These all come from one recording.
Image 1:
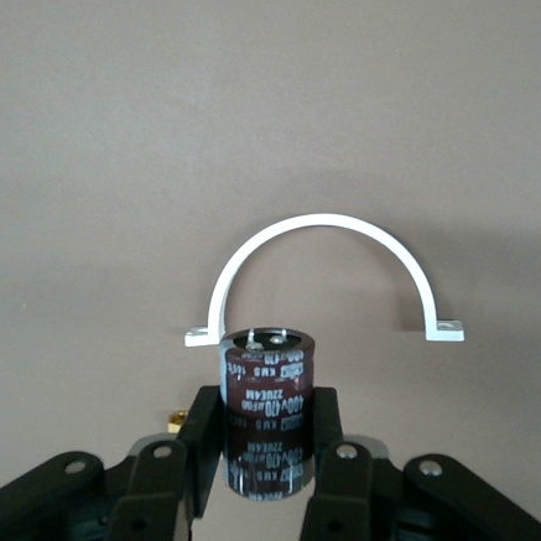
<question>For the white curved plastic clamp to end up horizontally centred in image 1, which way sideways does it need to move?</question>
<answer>left</answer>
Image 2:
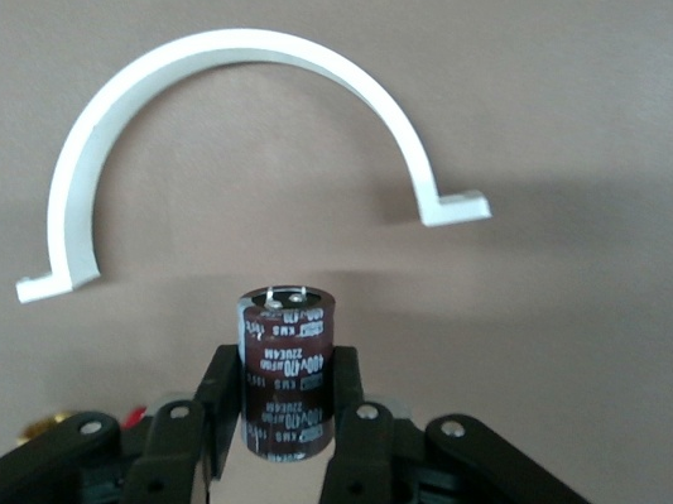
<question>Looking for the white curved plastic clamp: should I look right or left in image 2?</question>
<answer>left</answer>
